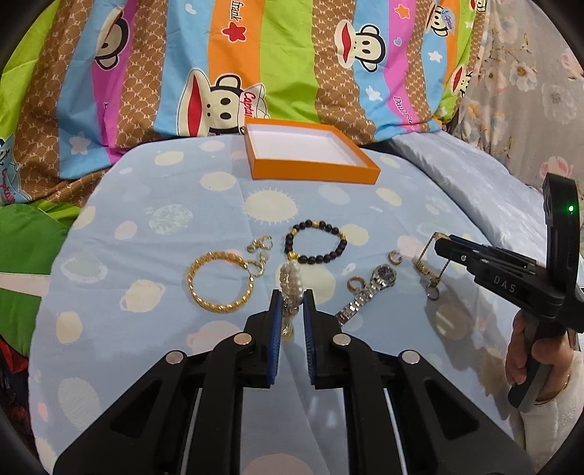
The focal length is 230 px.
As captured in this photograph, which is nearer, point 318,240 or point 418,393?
point 418,393

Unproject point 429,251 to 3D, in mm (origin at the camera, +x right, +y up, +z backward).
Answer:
(181, -19, -258)

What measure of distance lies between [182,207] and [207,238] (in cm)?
6.1

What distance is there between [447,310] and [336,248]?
0.147m

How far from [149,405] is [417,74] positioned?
102.8cm

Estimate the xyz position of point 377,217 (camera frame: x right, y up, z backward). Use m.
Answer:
(0.116, 0.026, -0.288)

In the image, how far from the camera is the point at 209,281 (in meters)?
0.181

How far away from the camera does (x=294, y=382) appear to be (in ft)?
0.442

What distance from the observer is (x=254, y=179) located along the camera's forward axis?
29.9 cm

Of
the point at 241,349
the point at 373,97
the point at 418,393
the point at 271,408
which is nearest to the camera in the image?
the point at 418,393

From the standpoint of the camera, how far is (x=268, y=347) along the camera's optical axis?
0.073 meters

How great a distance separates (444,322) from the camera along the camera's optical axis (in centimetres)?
18.3

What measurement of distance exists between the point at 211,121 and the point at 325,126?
0.831ft

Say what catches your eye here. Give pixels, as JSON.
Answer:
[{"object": "pearl bracelet", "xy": [292, 279]}]

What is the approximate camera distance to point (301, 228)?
0.801 feet

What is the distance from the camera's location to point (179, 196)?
0.828ft

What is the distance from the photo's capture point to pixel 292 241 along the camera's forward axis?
0.230 m
